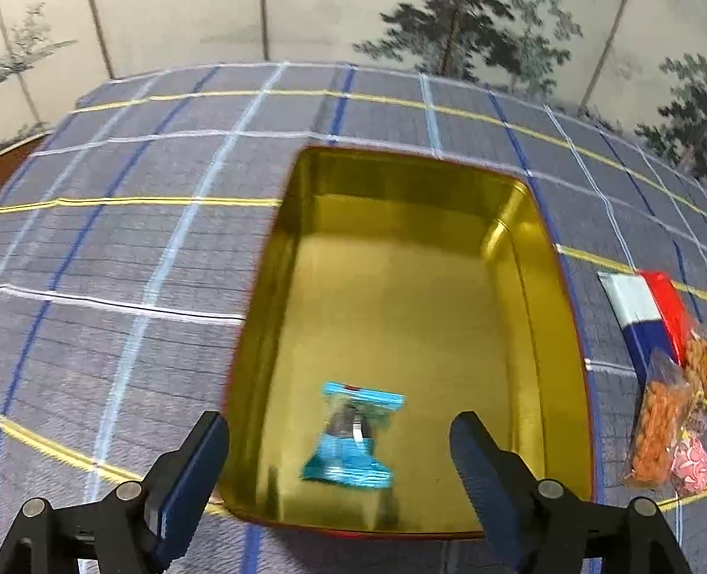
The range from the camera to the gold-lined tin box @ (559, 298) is 196mm.
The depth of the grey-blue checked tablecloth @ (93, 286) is 225mm.
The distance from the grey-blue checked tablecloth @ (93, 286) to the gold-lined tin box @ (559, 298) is 323mm.
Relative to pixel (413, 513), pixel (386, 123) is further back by 211mm.
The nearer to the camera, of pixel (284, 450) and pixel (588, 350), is pixel (284, 450).
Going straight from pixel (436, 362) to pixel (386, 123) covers 277mm.
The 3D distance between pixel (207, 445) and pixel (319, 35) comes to 1036mm.
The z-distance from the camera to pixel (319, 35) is 815mm.
